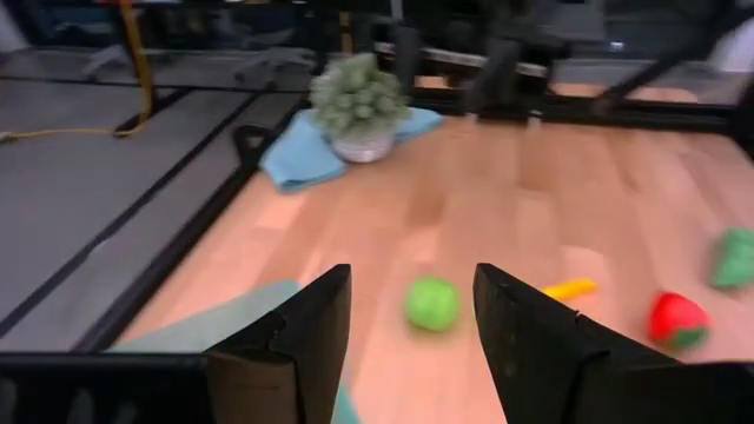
Which direction, left or right, aligns the end effector with the strawberry at (679,319)?
Right.
Give the vertical distance between the gripper's pointing direction and the strawberry at (679,319) in the hand-mounted camera view. (Unit: centimeters)
13.4 cm down.
How far must you still advance to be level with the strawberry at (679,319)? (Unit: centimeters)
Approximately 17.2 cm.
